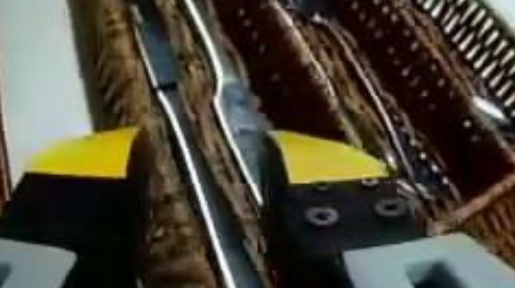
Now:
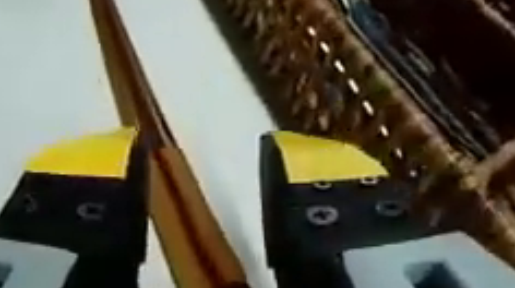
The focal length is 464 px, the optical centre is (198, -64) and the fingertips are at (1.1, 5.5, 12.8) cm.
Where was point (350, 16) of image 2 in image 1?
[217, 99]
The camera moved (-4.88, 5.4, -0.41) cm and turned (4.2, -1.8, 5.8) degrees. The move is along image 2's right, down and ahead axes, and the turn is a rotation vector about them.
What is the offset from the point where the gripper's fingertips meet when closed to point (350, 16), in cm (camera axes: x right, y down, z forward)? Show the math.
Match in image 1: (217, 99)
Lens distortion: small
Corrected for the turn = (217, 99) rotated by (-4.2, 1.8, -5.8) degrees = (251, 135)
Parallax in y = 135 - 16 = 119 px
Pixels from centre = 135 - (-64) = 199 px
Depth = (focal length · move down - pixels from centre · move ahead) / parallax = (464 · 5.4 - 199 · (-0.41)) / 119 = (2505.6 - (-81.59)) / 119 = 2587.19 / 119 = 21.7 cm
Right of the camera ≈ 7.5 cm
Down from the camera ≈ 3.9 cm
From the fingertips = (right, down, depth) - fingertips = (7.5, 3.9, 21.7) - (1.1, 5.5, 12.8) = (6.4, -1.6, 8.9) cm
Is that point where the fingertips would close? no
